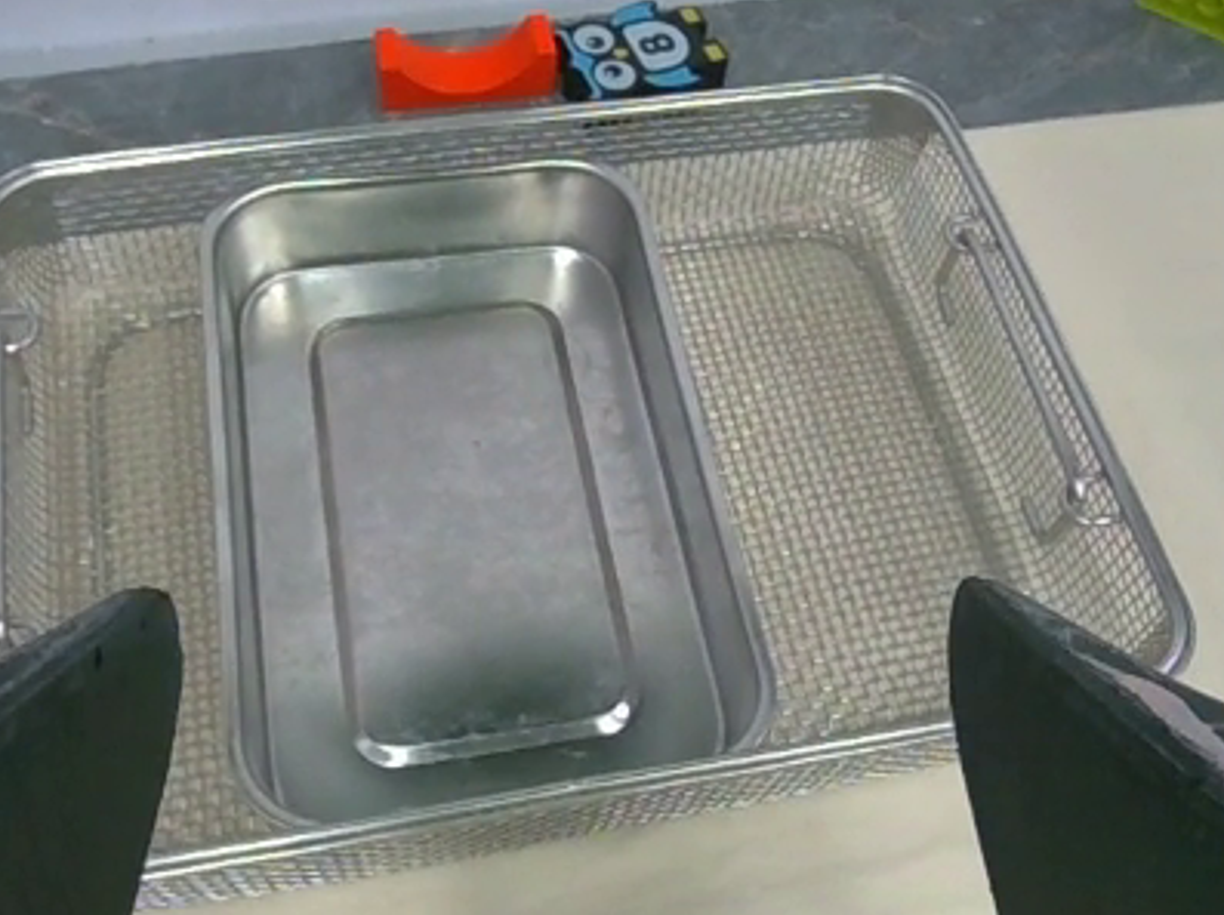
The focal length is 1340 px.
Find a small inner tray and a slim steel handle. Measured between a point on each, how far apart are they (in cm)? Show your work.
Small inner tray: at (476, 553), depth ≈ 45.2 cm
Slim steel handle: at (966, 238), depth ≈ 48.0 cm
Gap across the image ≈ 20.7 cm
Depth gap = 48.0 - 45.2 = 2.8 cm
Total distance = √(gap across the image² + depth gap²) = √(20.7² + 2.8²) = 20.9 cm
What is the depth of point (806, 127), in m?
0.521
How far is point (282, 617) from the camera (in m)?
0.435
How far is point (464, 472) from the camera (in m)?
0.469
